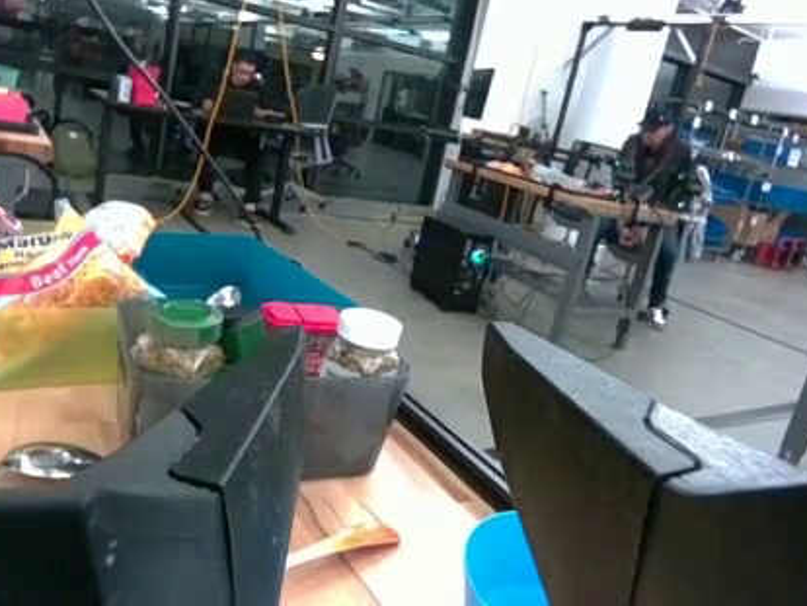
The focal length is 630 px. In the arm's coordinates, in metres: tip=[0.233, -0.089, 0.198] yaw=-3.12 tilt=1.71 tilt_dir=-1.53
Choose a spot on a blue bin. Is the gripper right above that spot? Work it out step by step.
Blue bin: at (499, 569)
Where the gripper would land: below the image
Error right in the image ≈ 0.106 m
Error up in the image ≈ 0.197 m
Image right, in the arm's axes = (cos(yaw), sin(yaw)) = (cos(-3.12), sin(-3.12)) = (-1.000, -0.022)
Image up, in the arm's axes = (-sin(yaw), cos(yaw)) = (0.022, -1.000)
Move = error right * image right + error up * image up = 0.106 * (-1.000, -0.022) + 0.197 * (0.022, -1.000) = (-0.102, -0.199) m
Target = tip + move = (0.233, -0.089) + (-0.102, -0.199) = (0.131, -0.288) m
Distance to move = sqrt((-0.102)^2 + (-0.199)^2) = 0.224 m
Lined up (within 0.02 m)? 0.224 >= 0.02, so no
